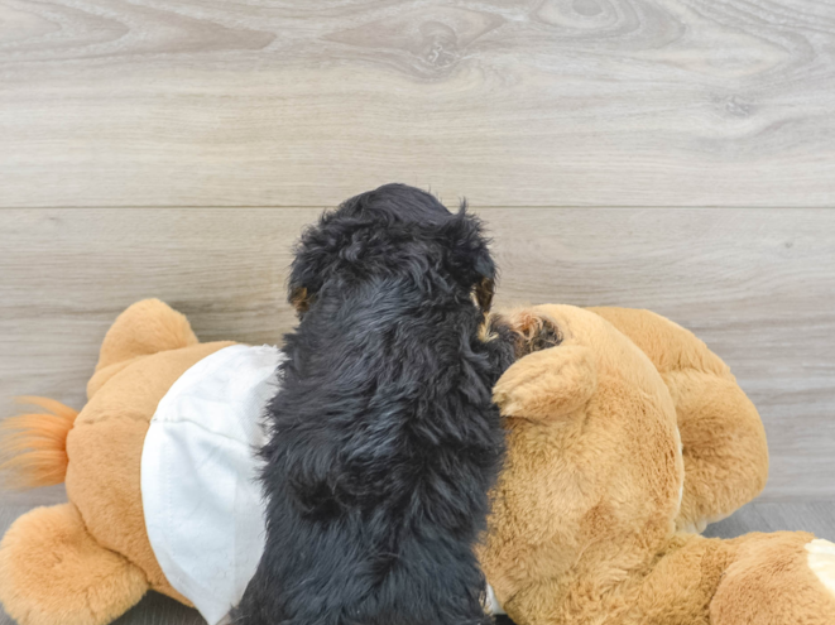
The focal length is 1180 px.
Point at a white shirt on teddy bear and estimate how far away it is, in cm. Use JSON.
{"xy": [212, 476], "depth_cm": 73.1}
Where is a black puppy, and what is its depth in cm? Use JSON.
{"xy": [380, 450], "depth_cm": 64.1}
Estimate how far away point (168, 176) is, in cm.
84.4
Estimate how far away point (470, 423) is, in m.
0.661
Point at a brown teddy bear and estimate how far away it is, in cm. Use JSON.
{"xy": [542, 546], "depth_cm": 70.9}
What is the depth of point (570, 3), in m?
0.806
